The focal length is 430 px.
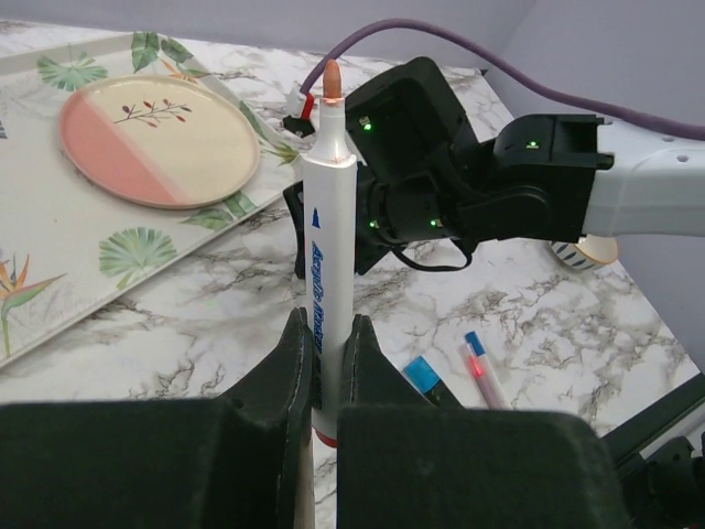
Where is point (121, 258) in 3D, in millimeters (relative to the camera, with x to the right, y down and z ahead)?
(-222, -11, 407)

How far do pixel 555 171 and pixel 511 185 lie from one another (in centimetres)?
2.6

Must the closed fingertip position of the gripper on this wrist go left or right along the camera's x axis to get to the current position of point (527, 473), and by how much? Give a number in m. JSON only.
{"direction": "right", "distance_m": 0.019}

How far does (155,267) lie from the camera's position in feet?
1.366

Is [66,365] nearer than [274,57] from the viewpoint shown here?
Yes

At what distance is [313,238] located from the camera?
4.02 inches

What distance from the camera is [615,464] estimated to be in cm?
50.7

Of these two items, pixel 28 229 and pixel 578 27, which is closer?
pixel 28 229

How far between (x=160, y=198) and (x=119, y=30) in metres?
0.311

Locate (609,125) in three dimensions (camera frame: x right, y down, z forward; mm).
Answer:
(159, -90, 267)

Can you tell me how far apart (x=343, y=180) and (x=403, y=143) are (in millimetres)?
203

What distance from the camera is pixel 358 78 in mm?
737

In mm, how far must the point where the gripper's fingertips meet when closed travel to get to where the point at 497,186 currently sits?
171

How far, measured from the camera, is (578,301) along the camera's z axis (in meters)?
0.643

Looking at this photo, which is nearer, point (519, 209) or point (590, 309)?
point (519, 209)

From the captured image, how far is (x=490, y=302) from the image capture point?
0.572m

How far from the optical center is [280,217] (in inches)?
20.22

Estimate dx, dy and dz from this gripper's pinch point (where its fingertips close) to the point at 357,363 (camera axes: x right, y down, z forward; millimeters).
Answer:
(7, 2, -51)

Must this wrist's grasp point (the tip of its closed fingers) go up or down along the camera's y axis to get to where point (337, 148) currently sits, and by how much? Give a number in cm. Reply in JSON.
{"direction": "up", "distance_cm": 4.5}

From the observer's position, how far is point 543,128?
272 millimetres

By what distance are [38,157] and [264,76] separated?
0.332 metres

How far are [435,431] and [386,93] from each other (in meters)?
0.263

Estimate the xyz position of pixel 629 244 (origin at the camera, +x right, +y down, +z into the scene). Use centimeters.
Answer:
(49.5, -4.6, 77.1)

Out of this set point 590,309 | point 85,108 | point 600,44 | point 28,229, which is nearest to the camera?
point 28,229

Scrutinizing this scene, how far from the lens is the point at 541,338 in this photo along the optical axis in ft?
1.874

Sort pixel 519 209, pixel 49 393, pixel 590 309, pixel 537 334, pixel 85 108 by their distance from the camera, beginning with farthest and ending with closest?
pixel 590 309 → pixel 537 334 → pixel 85 108 → pixel 49 393 → pixel 519 209
